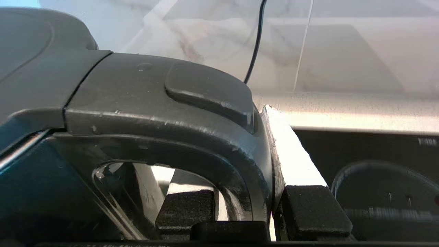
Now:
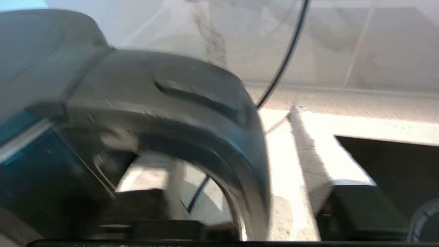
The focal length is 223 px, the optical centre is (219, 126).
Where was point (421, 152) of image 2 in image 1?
[347, 135]
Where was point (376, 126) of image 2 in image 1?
[318, 118]
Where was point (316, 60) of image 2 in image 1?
[271, 71]
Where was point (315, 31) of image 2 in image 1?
[268, 49]
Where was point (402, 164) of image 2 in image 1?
[333, 145]
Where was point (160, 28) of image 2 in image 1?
[149, 47]
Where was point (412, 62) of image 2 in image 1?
[338, 71]
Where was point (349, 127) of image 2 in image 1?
[299, 120]
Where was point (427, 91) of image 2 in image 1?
[350, 92]
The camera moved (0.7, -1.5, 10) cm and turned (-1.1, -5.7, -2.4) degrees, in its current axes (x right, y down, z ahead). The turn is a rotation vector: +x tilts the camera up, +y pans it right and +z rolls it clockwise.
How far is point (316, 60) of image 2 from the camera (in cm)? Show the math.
Match in image 1: (271, 71)
Lens distortion: small
Corrected for the turn = (271, 71) rotated by (1.1, 5.7, 2.4) degrees = (298, 68)
Parallax in x = 298 - 316 = -18 px
Pixels from centre = 298 - 219 = 79 px
Depth = (focal length * move right - pixels from centre * move ahead) / parallax = (223 * 0.7 - 79 * 10) / (-18) = (156.1 - 790) / (-18) = -633.9 / (-18) = 35.2 cm
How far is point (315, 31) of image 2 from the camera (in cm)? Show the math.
Match in image 1: (268, 49)
Lens distortion: small
Corrected for the turn = (268, 49) rotated by (1.1, 5.7, 2.4) degrees = (296, 45)
Parallax in x = 296 - 315 = -19 px
Pixels from centre = 296 - 219 = 77 px
Depth = (focal length * move right - pixels from centre * move ahead) / parallax = (223 * 0.7 - 77 * 10) / (-19) = (156.1 - 770) / (-19) = -613.9 / (-19) = 32.3 cm
